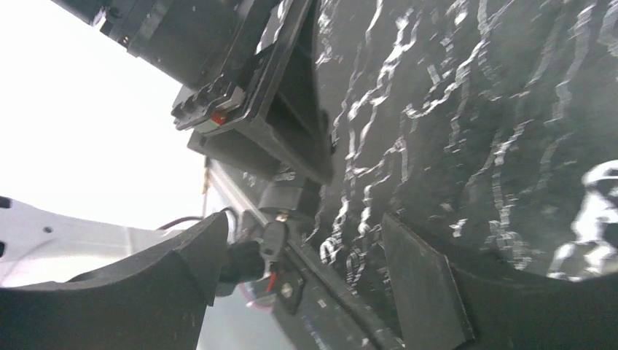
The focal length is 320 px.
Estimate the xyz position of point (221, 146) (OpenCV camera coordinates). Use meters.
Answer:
(-0.064, -0.023, 0.227)

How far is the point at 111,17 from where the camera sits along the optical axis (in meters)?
0.154

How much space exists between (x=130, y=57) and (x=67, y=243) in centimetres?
39.9

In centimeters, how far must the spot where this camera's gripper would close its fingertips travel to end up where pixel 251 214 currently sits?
42.6

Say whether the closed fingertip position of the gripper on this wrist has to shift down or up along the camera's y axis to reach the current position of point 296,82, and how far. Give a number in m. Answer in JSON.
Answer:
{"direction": "up", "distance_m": 0.076}

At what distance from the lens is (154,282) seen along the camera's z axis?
7.7cm

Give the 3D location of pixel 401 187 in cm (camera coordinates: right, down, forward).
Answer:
(8.6, 0.8, 29.3)

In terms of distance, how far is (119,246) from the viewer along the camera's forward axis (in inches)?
12.37

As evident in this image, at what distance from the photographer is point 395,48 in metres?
0.293

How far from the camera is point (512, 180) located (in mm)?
217

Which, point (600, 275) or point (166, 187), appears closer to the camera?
point (600, 275)

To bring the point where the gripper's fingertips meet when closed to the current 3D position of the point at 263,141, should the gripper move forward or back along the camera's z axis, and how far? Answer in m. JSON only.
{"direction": "forward", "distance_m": 0.026}

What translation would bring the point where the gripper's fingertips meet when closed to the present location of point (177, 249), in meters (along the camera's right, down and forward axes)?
(-0.033, 0.004, -0.053)

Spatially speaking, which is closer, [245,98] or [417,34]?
[245,98]

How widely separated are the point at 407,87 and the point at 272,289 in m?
0.356

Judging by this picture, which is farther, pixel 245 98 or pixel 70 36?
pixel 70 36

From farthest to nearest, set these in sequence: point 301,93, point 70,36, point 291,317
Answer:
point 70,36 > point 291,317 > point 301,93

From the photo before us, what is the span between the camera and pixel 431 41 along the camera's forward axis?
0.264 metres

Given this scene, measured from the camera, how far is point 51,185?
0.570m

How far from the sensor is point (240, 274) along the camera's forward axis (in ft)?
1.449

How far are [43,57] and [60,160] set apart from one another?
0.574ft

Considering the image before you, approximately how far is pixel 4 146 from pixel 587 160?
74.1 centimetres

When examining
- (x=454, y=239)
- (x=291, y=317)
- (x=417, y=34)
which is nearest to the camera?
(x=454, y=239)

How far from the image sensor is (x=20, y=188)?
21.53 inches

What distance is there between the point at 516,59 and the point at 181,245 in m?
0.236

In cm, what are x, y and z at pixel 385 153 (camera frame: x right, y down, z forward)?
(7.4, -2.4, 30.7)

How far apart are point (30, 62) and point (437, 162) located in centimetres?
60.9
